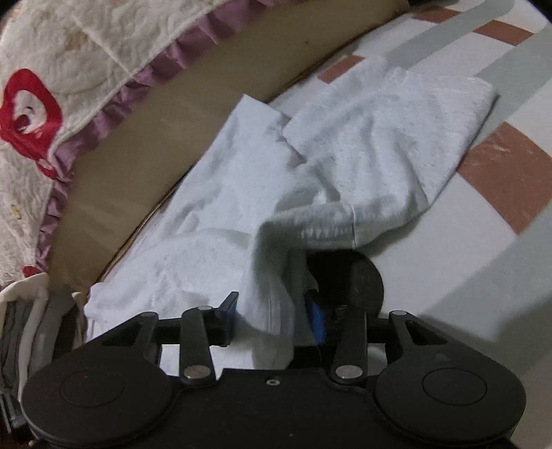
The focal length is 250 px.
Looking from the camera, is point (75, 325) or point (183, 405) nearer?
point (183, 405)

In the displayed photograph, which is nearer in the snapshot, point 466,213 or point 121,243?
point 466,213

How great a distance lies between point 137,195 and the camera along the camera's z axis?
460mm

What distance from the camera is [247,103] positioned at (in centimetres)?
29.5

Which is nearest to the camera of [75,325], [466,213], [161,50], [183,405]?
[183,405]

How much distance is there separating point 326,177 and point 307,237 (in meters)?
0.079

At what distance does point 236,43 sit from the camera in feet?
0.963

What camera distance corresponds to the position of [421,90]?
171 mm

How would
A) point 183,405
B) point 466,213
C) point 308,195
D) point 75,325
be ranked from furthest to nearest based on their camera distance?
1. point 75,325
2. point 308,195
3. point 466,213
4. point 183,405

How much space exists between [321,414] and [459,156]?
0.167 m

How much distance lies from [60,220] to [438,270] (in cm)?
66.3

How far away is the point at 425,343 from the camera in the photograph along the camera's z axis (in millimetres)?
73

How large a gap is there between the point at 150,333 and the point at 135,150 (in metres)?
0.420

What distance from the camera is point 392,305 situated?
0.414ft

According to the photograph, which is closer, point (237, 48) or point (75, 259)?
point (237, 48)

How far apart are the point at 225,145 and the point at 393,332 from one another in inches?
11.34

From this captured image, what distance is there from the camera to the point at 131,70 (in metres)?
0.282

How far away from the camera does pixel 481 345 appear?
83 millimetres

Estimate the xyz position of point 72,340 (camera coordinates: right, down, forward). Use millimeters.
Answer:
(-517, 260, 483)

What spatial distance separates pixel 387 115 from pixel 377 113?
0.037ft

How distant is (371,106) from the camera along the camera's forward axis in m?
0.195

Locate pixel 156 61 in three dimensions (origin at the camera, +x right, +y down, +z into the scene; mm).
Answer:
(-167, -257, 278)

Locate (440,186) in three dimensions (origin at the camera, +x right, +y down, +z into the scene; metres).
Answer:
(0.105, -0.033, 0.133)
